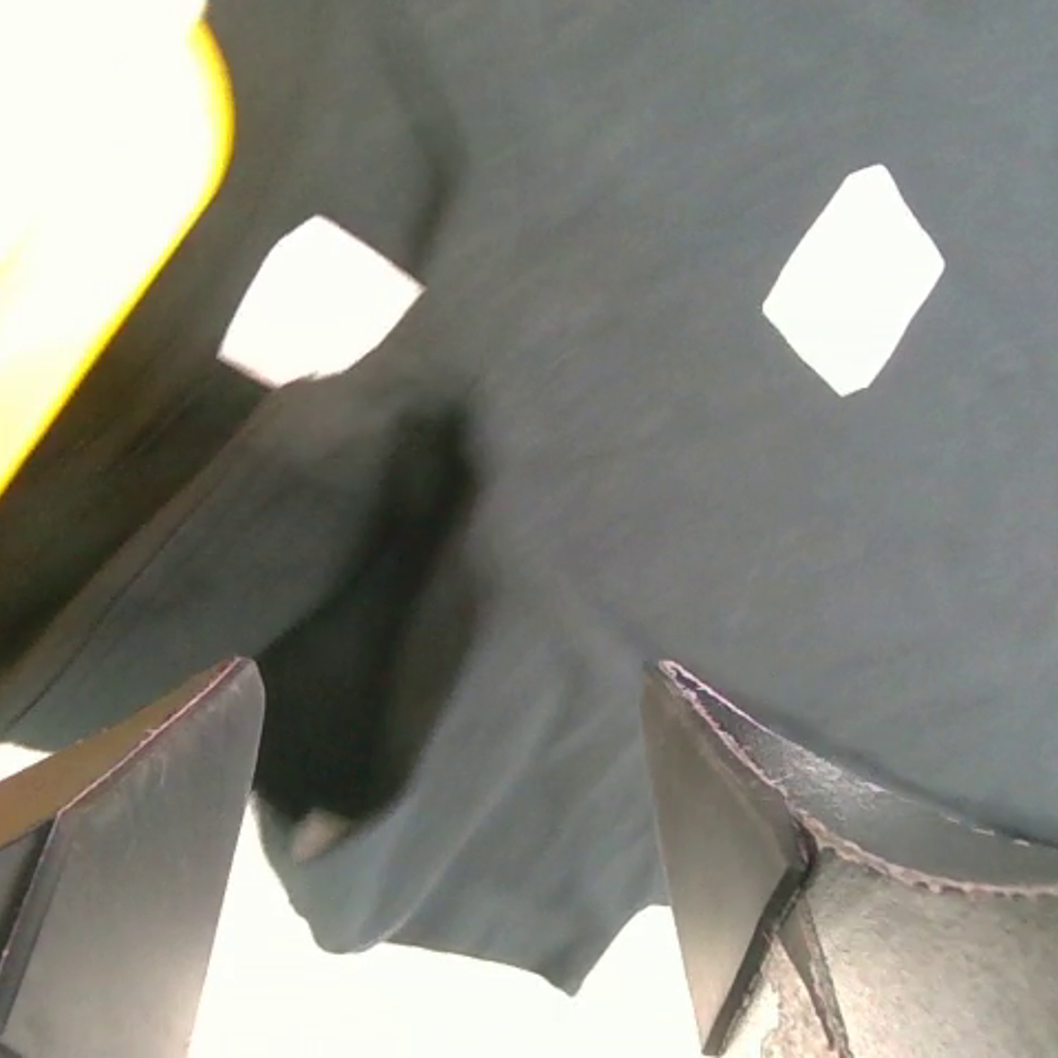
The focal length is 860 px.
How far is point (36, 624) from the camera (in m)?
0.18
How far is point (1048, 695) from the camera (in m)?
0.40
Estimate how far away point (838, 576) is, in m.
0.30
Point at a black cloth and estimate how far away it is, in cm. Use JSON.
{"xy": [924, 567], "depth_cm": 32.4}
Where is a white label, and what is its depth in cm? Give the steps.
Position in the image: (865, 270)
Opposite edges: (802, 360), (909, 211)
Apparent size = √((909 − 802)² + (360 − 211)²) = 183 px
Actual size ≈ 5.7 cm
Depth = focal length × actual size / apparent size = 860 × 5.7 / 183 = 26.8 cm
